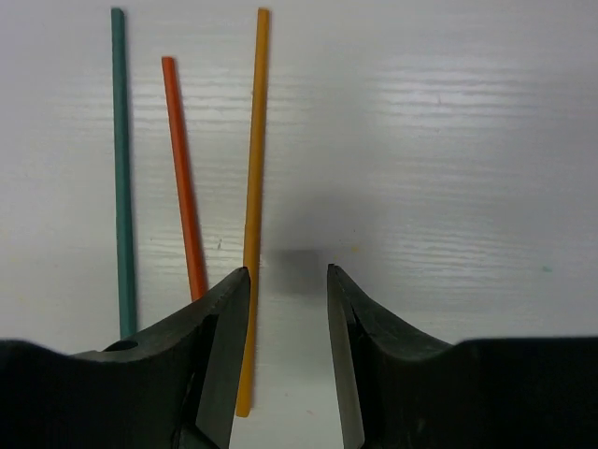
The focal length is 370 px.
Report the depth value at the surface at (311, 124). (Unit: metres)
0.151 m.

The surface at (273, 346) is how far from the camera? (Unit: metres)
0.181 m.

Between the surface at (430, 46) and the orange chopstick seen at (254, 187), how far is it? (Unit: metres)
0.088 m.

